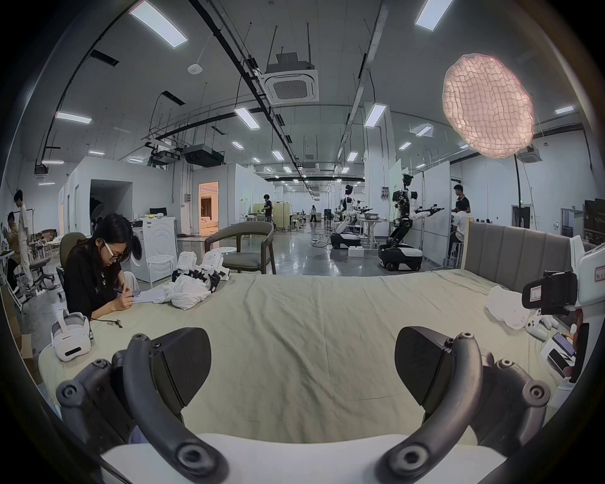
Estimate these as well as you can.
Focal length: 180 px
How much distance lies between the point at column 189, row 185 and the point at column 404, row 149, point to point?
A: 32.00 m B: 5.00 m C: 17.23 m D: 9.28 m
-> D
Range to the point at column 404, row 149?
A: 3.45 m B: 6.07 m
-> B
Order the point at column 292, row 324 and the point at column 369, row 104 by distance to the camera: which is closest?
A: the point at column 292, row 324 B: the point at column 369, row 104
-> A
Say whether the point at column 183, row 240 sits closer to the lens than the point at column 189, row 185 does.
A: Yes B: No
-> A
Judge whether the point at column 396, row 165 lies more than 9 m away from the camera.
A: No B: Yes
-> A
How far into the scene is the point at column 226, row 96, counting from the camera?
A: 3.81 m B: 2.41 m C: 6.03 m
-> A
